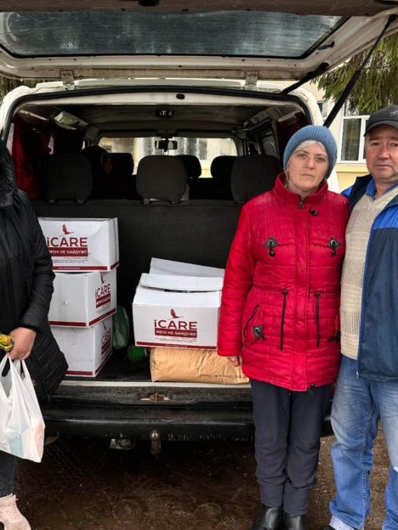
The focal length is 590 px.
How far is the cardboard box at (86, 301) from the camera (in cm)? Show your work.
Opposite edges: (51, 298), (116, 298)
Real size ≈ 31.7 cm
Size in pixels = 116 - 51 = 65 px
Depth = focal length · real size / size in pixels = 590 · 31.7 / 65 = 287.7 cm
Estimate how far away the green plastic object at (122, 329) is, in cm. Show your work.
Opposite edges: (121, 305), (119, 349)
Real size ≈ 25.8 cm
Size in pixels = √((121 - 119)² + (349 - 305)²) = 44 px
Depth = focal length · real size / size in pixels = 590 · 25.8 / 44 = 346.0 cm
